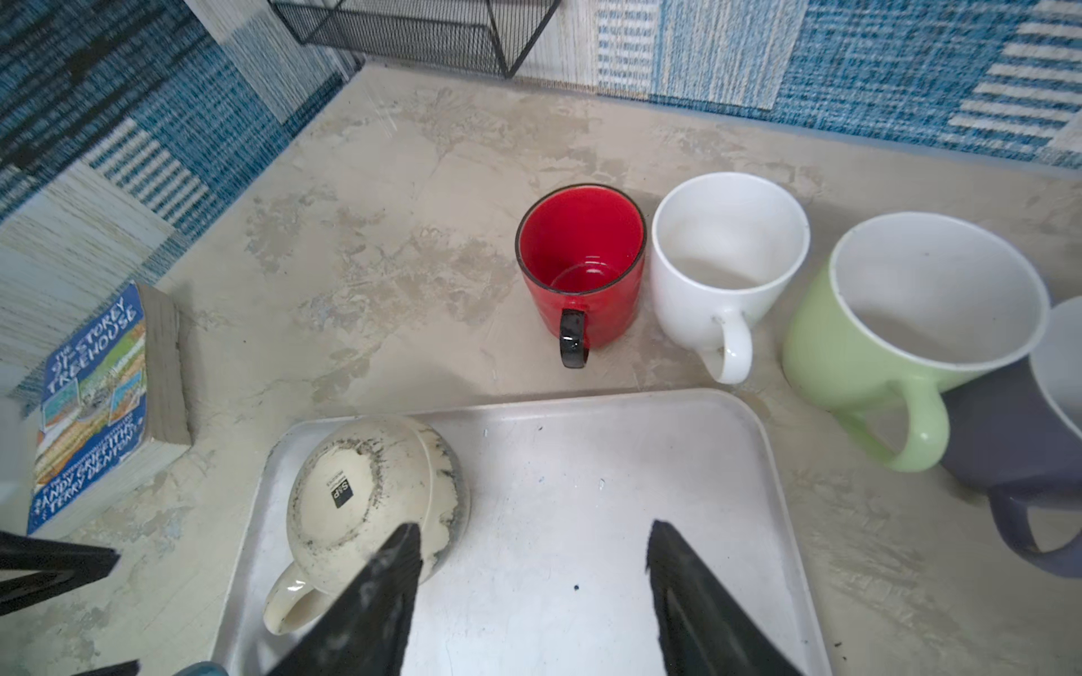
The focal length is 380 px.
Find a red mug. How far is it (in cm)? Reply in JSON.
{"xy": [580, 240], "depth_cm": 31.3}
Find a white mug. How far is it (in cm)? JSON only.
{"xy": [730, 238], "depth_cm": 26.2}
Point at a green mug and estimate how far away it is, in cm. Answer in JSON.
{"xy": [926, 306], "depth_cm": 21.7}
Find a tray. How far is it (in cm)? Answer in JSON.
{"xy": [535, 601], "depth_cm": 24.2}
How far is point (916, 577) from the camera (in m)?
0.21
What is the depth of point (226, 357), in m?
0.39
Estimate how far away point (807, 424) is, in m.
0.26
